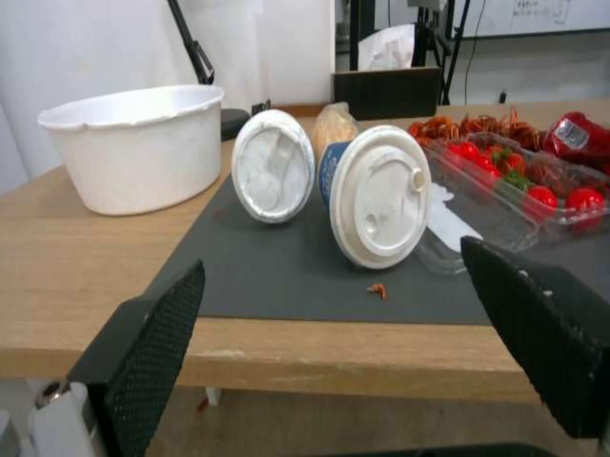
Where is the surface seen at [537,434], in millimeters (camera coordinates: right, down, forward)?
(729, 474, 948)

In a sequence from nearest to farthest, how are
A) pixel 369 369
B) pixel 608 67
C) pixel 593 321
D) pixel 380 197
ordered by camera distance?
pixel 593 321 < pixel 369 369 < pixel 380 197 < pixel 608 67

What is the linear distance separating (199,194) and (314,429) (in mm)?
791

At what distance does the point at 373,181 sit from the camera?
0.771ft

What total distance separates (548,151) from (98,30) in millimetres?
938

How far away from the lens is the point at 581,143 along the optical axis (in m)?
0.337

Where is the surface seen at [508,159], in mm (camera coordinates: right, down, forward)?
(242, -63, 360)

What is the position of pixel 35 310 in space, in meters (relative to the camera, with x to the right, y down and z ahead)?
(-0.232, 0.052, 0.267)

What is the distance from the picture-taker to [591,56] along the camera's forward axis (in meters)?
2.404

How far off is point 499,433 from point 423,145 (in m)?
0.880

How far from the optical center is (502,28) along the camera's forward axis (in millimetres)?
2208

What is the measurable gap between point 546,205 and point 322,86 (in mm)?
545

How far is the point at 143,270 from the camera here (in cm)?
29.7

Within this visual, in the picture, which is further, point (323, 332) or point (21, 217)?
point (21, 217)

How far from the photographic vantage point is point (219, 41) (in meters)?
0.746

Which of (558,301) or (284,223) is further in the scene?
(284,223)

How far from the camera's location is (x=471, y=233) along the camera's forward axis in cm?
28.4

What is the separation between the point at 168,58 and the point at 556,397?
2.859 feet

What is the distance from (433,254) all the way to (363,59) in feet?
1.698

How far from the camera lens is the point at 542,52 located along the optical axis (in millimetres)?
2411

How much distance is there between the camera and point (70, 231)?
369 millimetres

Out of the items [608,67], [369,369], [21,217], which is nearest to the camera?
[369,369]
